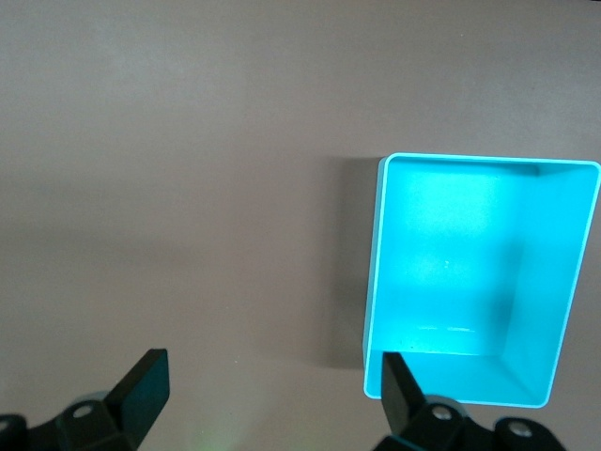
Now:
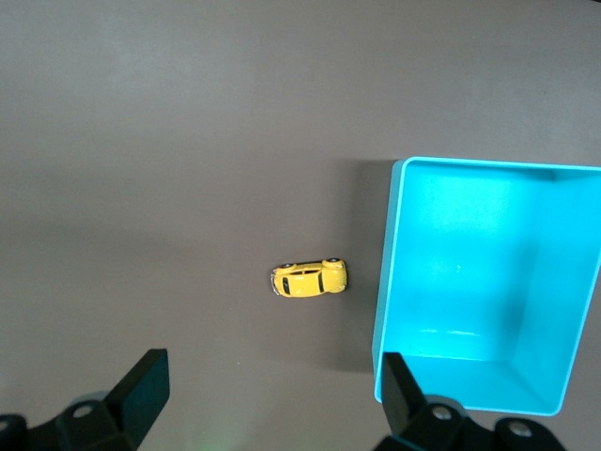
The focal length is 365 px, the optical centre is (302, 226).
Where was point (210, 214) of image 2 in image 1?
[203, 213]
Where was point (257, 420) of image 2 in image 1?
[251, 417]
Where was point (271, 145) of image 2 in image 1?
[262, 145]
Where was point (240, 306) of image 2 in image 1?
[233, 304]
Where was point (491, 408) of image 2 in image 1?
[482, 401]
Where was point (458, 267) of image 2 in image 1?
[447, 263]
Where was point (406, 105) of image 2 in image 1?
[392, 105]
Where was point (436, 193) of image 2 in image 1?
[423, 190]
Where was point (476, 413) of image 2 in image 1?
[471, 409]
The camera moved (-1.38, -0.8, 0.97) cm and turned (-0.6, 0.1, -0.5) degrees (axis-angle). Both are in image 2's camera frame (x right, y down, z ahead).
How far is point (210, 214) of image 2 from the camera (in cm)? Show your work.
Match in image 1: (203, 213)
Lens distortion: small
Corrected for the turn = (203, 213) rotated by (0.6, -0.1, 0.5) degrees = (202, 208)
Disparity in x = 202 - 210 = -8 px, too small to triangulate
Estimated depth ≈ 52.2 cm
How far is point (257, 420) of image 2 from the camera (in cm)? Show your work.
Match in image 1: (251, 417)
Lens distortion: small
Corrected for the turn = (251, 417) rotated by (0.6, -0.1, 0.5) degrees = (249, 412)
Disparity in x = 249 - 257 = -8 px, too small to triangulate
Estimated depth ≈ 60.2 cm
